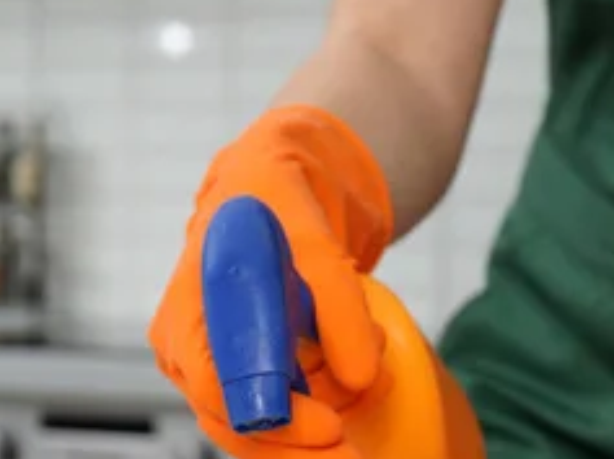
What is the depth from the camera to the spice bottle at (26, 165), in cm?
318.2
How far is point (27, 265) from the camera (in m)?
3.203
